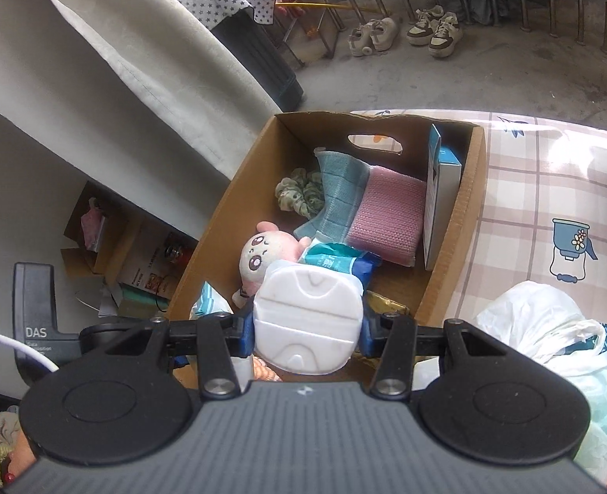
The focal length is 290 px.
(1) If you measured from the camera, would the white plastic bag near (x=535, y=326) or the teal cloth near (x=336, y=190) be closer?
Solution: the white plastic bag
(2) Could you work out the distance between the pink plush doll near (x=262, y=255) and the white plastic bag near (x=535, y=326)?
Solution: 32.6cm
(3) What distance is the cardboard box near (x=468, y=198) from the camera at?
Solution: 23.2cm
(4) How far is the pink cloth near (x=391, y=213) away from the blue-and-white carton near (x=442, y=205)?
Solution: 10.0cm
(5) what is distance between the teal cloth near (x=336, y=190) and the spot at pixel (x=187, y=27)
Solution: 68.8cm
